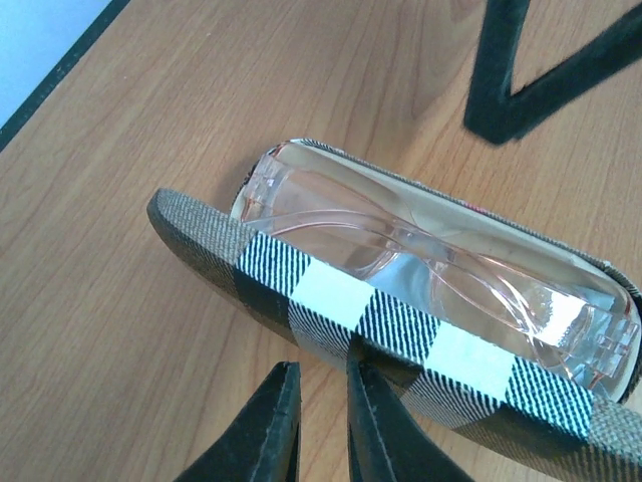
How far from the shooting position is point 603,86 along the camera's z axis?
19.3 cm

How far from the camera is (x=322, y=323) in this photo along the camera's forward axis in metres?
0.091

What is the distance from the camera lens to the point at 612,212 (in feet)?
0.560

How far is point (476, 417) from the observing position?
0.087 meters

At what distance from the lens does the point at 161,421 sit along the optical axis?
6.16 inches

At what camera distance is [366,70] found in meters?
0.209

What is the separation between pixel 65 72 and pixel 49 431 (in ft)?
0.648

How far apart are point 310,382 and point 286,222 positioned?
0.214 ft

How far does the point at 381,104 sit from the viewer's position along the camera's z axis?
0.658 feet

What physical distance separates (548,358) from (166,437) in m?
0.146

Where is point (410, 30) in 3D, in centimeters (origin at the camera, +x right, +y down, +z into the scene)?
(5.2, -11.7, 21.6)

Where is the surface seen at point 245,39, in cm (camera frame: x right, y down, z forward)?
(-4.2, -11.6, 22.4)

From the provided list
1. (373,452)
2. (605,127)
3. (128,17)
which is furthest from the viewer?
(128,17)

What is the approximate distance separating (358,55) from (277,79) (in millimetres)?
46

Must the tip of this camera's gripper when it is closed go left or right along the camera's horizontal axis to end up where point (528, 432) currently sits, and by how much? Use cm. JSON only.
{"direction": "right", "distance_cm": 4.3}

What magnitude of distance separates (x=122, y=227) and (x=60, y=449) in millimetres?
96

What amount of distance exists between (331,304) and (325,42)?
0.180 metres

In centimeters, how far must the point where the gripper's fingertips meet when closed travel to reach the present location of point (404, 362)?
2.3

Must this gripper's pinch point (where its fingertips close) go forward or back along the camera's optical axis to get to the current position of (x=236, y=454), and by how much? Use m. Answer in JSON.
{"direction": "back", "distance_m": 0.040}

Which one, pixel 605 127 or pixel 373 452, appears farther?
pixel 605 127

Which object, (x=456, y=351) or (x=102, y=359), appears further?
(x=102, y=359)

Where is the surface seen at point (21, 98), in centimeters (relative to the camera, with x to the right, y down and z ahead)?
(-18.7, -9.1, 24.6)

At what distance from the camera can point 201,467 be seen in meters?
0.053

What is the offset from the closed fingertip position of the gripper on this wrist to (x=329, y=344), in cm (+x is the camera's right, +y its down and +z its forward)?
(0.2, -0.9, 0.3)

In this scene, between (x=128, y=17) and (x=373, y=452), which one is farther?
(x=128, y=17)

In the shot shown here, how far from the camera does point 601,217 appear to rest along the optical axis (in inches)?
6.71

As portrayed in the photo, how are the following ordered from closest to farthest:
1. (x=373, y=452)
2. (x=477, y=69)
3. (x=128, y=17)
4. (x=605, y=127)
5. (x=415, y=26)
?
(x=373, y=452)
(x=477, y=69)
(x=605, y=127)
(x=415, y=26)
(x=128, y=17)
